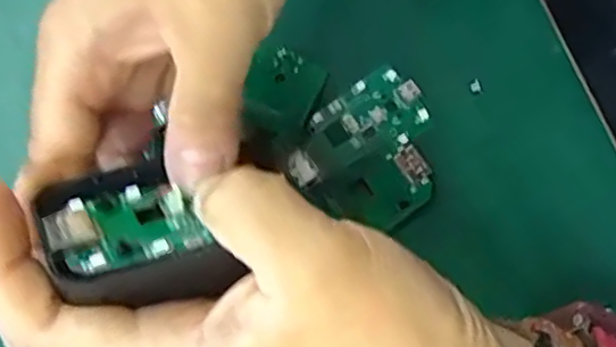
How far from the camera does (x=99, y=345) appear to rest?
0.171m

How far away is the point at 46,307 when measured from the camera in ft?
0.563

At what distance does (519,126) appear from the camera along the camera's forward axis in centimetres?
27.1

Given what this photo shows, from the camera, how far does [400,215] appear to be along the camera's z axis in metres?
0.257

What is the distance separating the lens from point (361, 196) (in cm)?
26.1

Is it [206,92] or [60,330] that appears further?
[206,92]

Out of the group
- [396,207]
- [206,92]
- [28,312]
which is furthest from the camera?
[396,207]

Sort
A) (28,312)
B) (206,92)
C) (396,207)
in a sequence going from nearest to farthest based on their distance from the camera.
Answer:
(28,312)
(206,92)
(396,207)

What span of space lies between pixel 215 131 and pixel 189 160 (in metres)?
0.011

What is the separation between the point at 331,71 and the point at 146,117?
0.077 metres

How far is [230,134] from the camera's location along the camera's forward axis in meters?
0.200

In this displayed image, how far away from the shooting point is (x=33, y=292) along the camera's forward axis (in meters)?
0.171

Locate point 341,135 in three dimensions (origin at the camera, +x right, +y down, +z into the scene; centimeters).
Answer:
(1.4, -1.5, 27.2)

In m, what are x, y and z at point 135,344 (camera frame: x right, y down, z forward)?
(-0.041, 0.041, 0.172)

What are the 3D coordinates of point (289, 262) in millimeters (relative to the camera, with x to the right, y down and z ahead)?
(-4, 20, 161)

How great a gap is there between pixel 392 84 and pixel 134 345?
0.150 metres

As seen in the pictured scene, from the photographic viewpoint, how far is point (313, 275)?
0.160 metres

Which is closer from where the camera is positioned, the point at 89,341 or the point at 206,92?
the point at 89,341

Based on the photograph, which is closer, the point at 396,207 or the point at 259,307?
the point at 259,307

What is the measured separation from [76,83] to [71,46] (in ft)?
0.035

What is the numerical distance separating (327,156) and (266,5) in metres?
0.088

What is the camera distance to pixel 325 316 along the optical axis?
0.528 ft
